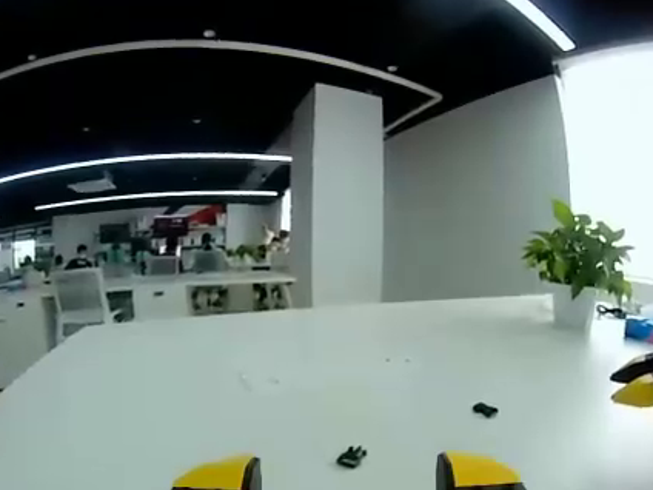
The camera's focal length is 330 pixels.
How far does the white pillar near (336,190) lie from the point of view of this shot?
273.0 cm

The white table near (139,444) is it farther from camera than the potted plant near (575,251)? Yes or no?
No

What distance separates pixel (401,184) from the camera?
356.8 cm

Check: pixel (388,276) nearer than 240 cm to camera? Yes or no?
No

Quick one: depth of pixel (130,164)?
446.9 cm

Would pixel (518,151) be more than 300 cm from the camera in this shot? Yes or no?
No

